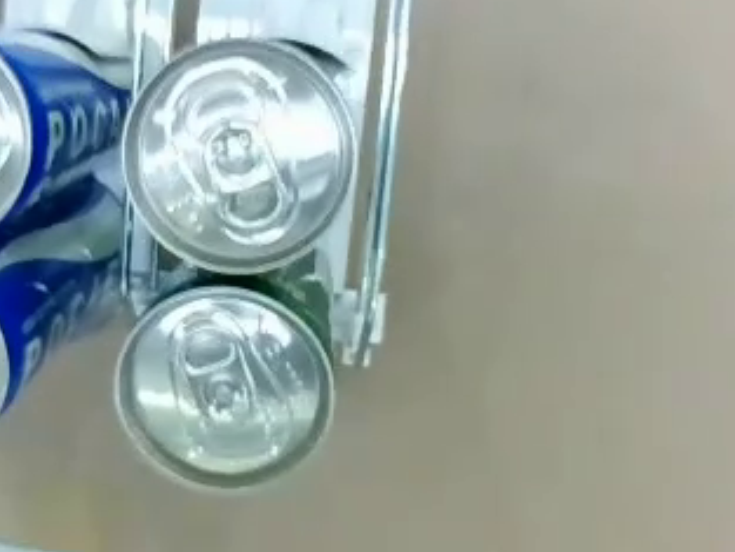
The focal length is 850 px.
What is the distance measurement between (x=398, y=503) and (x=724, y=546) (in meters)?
0.164

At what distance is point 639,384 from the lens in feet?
1.151

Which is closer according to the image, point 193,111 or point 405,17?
point 193,111

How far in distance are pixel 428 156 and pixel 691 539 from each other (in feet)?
0.717

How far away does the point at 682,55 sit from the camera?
317mm

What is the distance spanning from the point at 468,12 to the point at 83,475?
0.251 meters

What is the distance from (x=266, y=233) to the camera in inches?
7.17

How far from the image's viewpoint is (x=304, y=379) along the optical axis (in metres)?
0.192

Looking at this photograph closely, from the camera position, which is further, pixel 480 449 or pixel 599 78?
pixel 480 449

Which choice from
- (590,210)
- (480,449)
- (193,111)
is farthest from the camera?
(480,449)

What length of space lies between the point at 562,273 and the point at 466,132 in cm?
6.8

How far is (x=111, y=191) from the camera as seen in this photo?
0.882ft

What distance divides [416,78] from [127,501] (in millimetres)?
217

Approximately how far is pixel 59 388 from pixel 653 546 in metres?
0.278

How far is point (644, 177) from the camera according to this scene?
32.9 centimetres

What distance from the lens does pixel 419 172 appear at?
325 mm

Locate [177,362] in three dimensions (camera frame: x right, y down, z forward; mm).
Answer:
(-43, 20, 188)

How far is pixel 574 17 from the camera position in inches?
12.28

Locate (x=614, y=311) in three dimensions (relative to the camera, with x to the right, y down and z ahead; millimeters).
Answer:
(102, 14, 342)

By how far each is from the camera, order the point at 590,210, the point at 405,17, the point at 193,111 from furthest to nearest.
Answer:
the point at 590,210 > the point at 405,17 > the point at 193,111

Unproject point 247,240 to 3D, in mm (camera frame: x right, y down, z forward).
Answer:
(-26, -8, 182)

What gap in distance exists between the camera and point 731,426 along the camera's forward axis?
1.174 feet

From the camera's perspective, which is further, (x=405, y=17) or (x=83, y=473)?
(x=83, y=473)
